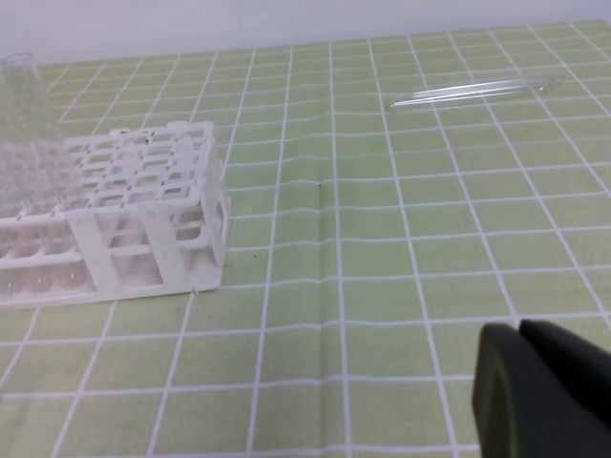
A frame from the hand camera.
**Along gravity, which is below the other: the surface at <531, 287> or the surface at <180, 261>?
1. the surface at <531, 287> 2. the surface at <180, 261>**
1

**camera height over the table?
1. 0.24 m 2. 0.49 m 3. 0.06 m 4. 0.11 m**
1

